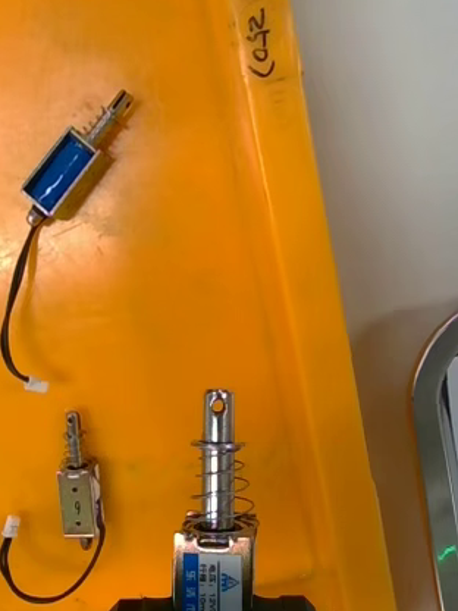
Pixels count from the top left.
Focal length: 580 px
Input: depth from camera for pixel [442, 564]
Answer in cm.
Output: 21.8 cm from the camera.
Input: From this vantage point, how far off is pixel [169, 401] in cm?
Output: Maybe 23.7 cm.
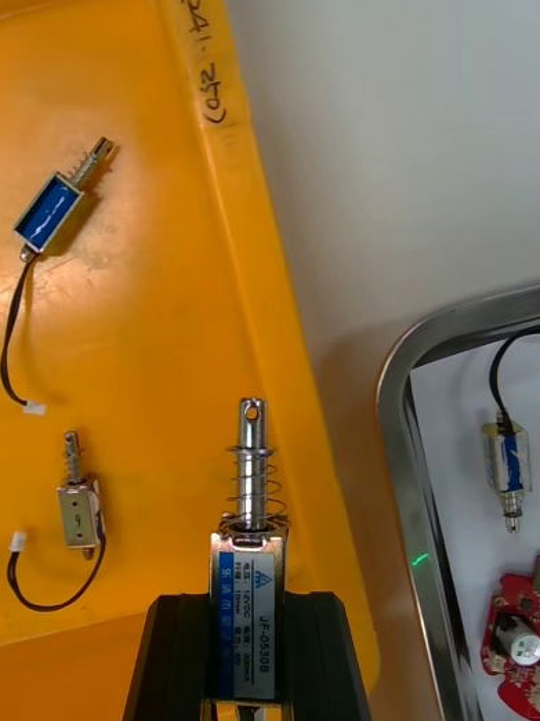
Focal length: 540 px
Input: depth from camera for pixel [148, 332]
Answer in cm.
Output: 23.5 cm from the camera.
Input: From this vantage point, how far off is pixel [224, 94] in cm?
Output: Maybe 15.6 cm.
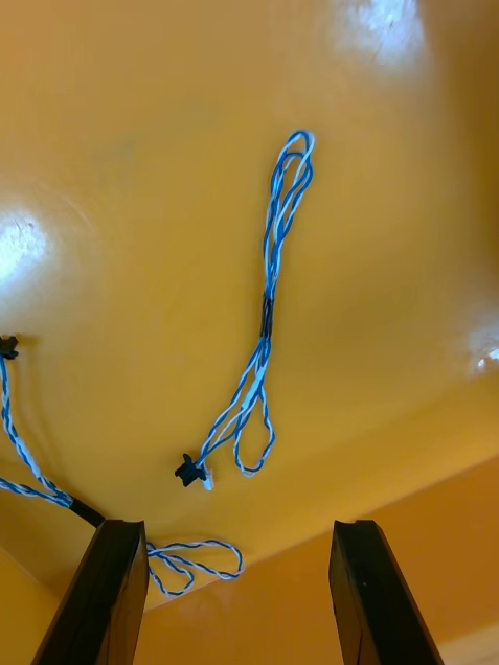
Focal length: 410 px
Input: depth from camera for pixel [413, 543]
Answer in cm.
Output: 19.3 cm from the camera.
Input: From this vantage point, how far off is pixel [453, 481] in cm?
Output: Maybe 20.7 cm.
